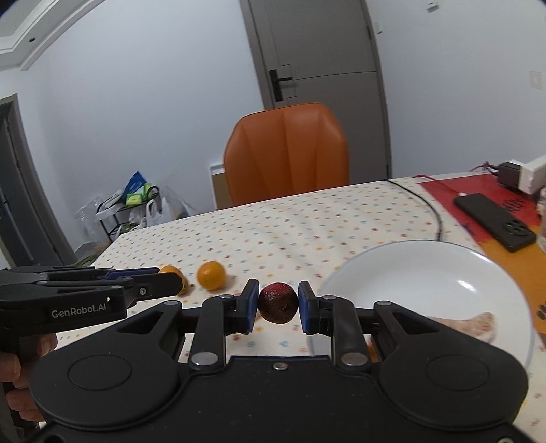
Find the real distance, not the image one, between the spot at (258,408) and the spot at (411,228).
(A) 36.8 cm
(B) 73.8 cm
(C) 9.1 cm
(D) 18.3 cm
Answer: A
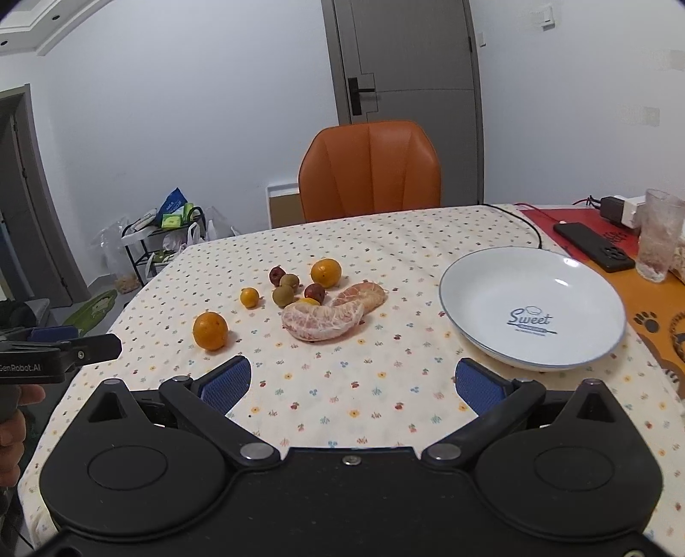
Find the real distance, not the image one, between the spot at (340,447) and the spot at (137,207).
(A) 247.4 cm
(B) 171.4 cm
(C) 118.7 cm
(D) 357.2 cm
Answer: A
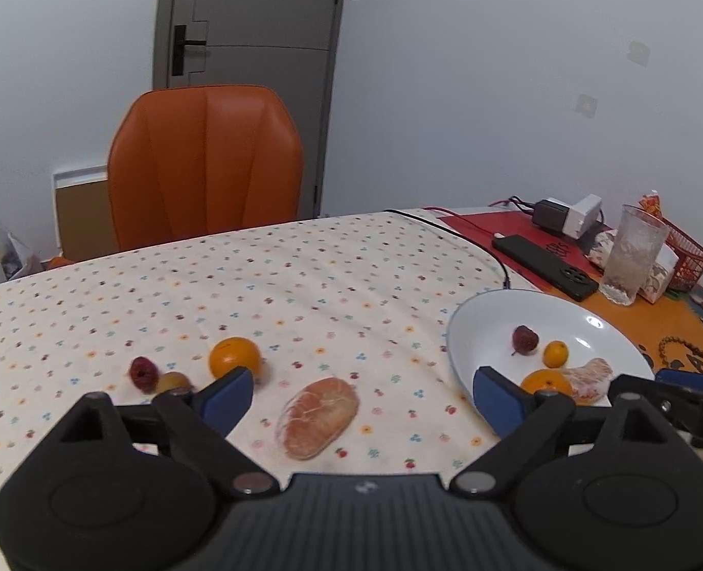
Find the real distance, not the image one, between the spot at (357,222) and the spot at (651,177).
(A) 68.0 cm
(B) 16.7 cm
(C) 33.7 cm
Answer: A
